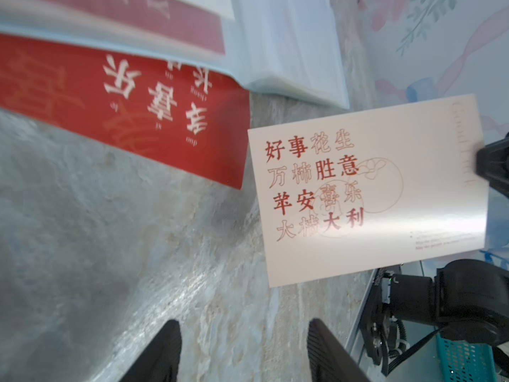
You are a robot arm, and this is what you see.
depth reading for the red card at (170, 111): 14.3 cm
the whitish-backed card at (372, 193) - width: 9.3 cm
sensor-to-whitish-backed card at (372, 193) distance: 15.1 cm
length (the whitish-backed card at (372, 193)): 14.0 cm
